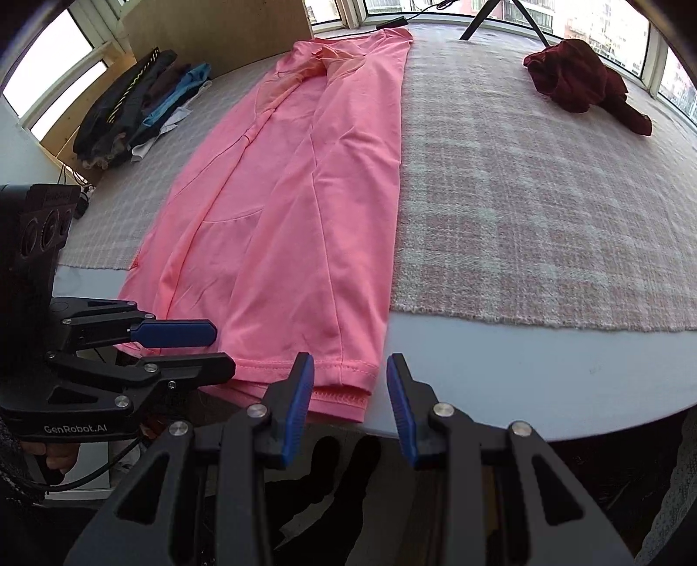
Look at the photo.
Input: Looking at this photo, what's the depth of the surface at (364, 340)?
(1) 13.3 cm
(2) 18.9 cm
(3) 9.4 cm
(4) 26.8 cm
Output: (1)
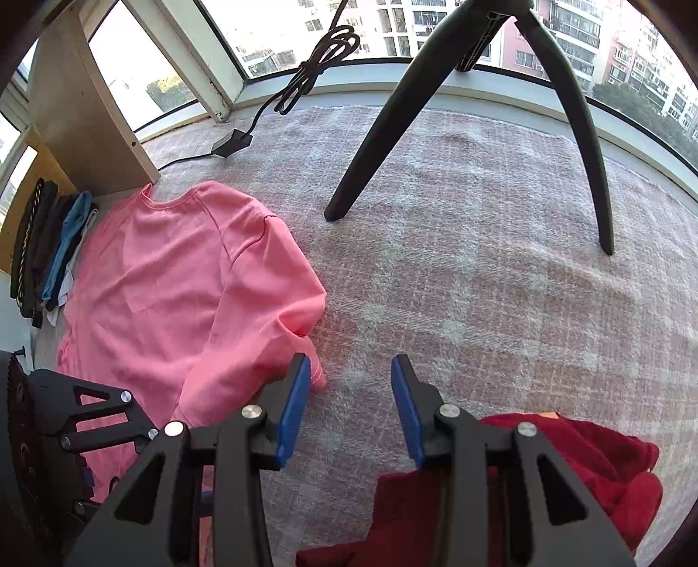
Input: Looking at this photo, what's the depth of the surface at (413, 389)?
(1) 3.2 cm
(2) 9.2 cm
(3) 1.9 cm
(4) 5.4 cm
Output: (2)
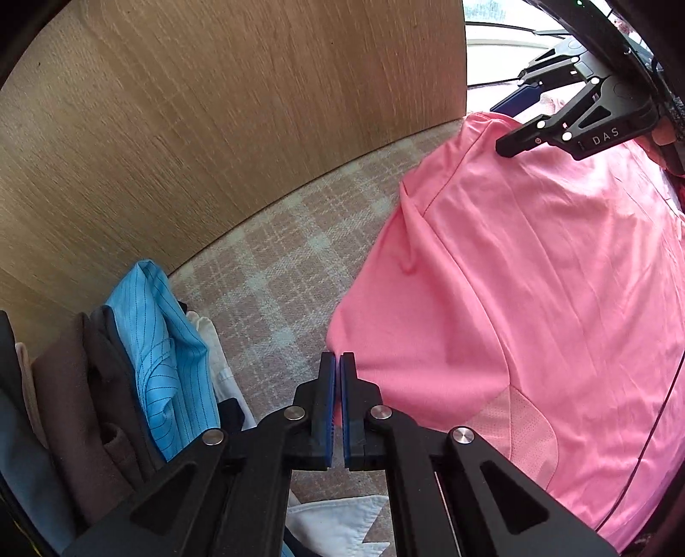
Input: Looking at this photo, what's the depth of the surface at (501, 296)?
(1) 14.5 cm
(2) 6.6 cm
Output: (1)
